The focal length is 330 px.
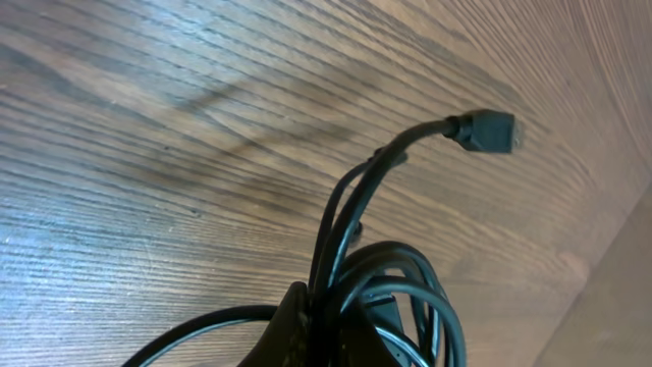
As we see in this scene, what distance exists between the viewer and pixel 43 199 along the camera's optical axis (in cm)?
14.3

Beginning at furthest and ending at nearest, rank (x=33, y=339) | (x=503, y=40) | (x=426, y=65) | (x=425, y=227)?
1. (x=425, y=227)
2. (x=503, y=40)
3. (x=426, y=65)
4. (x=33, y=339)

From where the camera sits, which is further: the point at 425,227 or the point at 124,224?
the point at 425,227

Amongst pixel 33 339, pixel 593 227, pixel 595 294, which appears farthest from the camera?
pixel 595 294

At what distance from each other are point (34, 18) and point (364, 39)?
0.498 ft

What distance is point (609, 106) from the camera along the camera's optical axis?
1.355 feet

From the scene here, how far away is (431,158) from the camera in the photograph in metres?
0.270

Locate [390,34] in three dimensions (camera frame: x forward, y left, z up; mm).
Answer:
(204, -39, 93)

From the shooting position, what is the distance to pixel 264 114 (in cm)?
18.1

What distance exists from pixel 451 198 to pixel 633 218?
0.619 metres

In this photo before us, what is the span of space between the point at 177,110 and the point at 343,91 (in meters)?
0.095

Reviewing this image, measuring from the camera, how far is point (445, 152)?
27.6 centimetres

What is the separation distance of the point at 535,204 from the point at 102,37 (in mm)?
454

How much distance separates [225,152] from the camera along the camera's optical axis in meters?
0.178

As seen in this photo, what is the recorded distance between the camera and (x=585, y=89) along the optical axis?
14.24 inches

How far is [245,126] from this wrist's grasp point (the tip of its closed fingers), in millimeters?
113

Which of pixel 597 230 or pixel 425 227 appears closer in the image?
pixel 425 227

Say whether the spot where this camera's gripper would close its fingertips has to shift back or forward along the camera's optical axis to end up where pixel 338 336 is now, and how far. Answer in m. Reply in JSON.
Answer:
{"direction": "back", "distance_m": 0.028}

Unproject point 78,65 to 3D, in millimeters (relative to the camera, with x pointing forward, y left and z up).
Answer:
(132, 100, 48)

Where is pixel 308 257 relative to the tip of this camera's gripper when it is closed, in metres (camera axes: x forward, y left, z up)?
(0.144, 0.013, -0.019)

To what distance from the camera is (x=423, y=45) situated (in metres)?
0.220

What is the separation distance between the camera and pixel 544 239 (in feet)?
1.537

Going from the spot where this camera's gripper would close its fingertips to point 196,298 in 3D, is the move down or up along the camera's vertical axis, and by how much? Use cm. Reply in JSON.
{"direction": "down", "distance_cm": 3.7}

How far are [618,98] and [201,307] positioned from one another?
1.747 ft

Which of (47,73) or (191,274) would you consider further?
(191,274)

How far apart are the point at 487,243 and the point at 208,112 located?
342 millimetres

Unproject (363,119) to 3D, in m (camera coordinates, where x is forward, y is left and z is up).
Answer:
(0.218, -0.024, 0.042)
